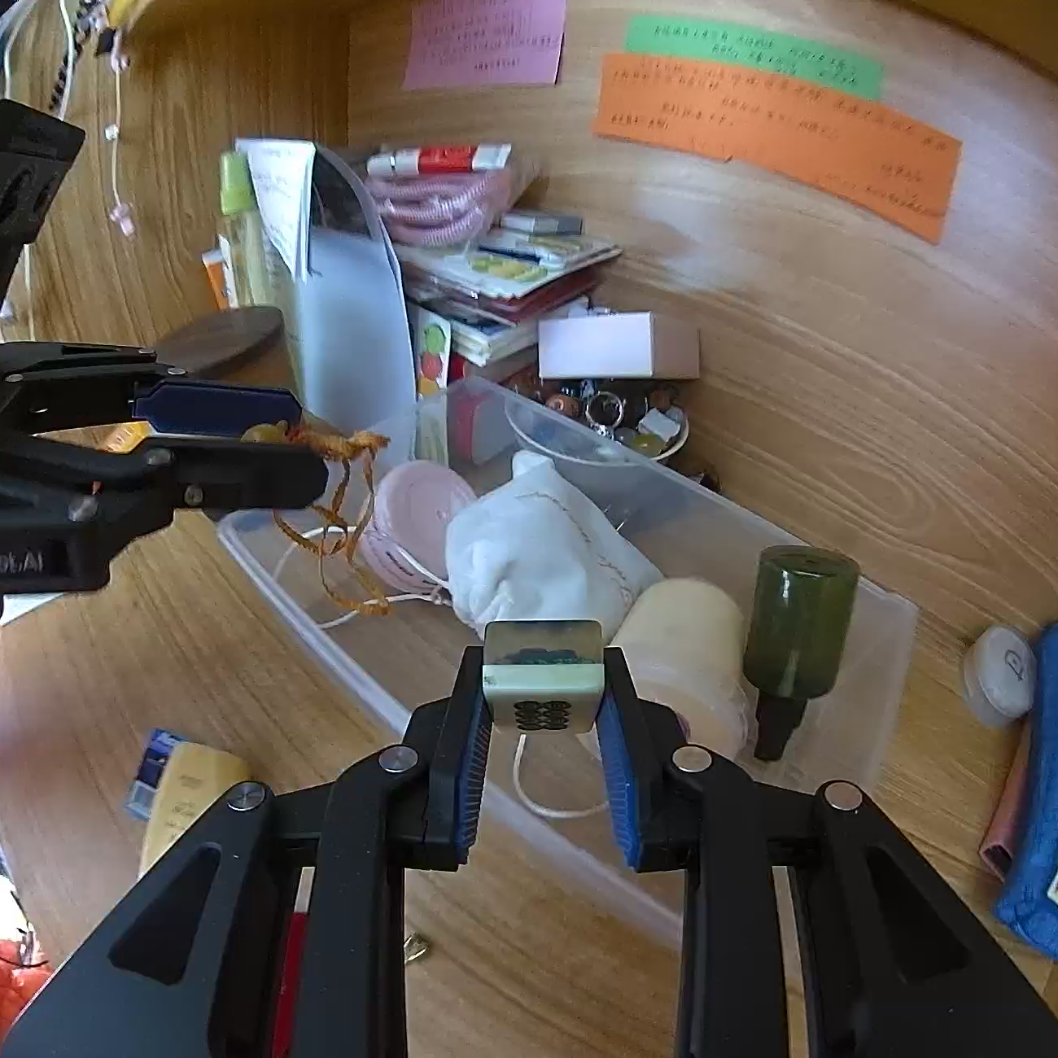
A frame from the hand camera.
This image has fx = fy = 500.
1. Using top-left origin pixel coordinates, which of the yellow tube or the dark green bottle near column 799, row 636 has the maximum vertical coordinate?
the yellow tube
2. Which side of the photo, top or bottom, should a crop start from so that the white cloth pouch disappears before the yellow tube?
top
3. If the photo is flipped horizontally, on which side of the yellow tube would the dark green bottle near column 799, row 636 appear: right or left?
left
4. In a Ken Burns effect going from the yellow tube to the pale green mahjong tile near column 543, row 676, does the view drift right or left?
right
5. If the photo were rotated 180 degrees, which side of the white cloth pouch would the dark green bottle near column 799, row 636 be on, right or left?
left
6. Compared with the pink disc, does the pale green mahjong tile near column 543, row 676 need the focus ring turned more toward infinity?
no
